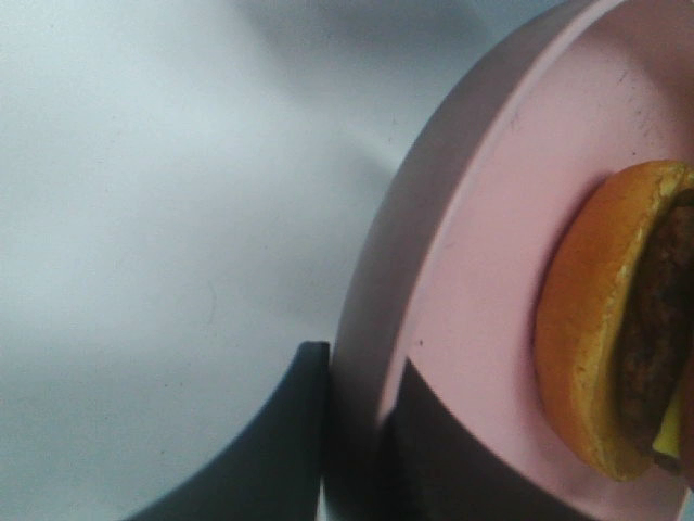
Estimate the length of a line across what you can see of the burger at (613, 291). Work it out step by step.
Real size ≈ 8.6 cm
Endpoints: (613, 175), (613, 478)
Apparent size = 478 − 175 = 303 px
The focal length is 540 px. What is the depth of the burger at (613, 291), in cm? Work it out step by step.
Depth = focal length × real size / apparent size = 540 × 8.6 / 303 = 15.3 cm
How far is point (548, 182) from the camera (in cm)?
15.3
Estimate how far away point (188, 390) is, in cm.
26.3
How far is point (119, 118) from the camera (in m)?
0.225
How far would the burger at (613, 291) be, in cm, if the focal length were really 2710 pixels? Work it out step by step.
Depth = focal length × real size / apparent size = 2710 × 8.6 / 303 = 76.9 cm
